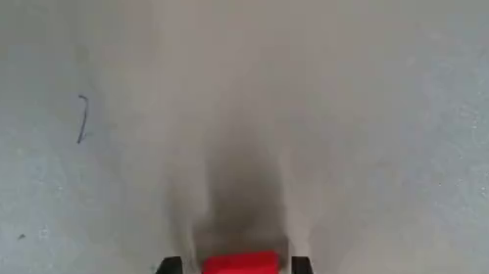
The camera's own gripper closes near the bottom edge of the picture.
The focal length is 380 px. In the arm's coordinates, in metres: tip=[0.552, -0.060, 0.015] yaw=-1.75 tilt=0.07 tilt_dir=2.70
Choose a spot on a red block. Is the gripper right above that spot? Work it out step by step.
Red block: at (244, 271)
Going straight down, the gripper lands at: (239, 270)
Error right in the image ≈ 0.002 m
Error up in the image ≈ 0.000 m
Image right, in the arm's axes = (cos(yaw), sin(yaw)) = (cos(-1.75), sin(-1.75)) = (-0.178, -0.984)
Image up, in the arm's axes = (-sin(yaw), cos(yaw)) = (0.984, -0.178)
Move = error right × image right + error up × image up = 0.002 × (-0.178, -0.984) + 0.000 × (0.984, -0.178) = (0.000, -0.002) m
New position = tip + move = (0.552, -0.060) + (0.000, -0.002) = (0.552, -0.062) m
Length of the move = √(0.000² + (-0.002)²) = 0.002 m
Lined up (within 0.02 m)? 0.002 < 0.02, so yes
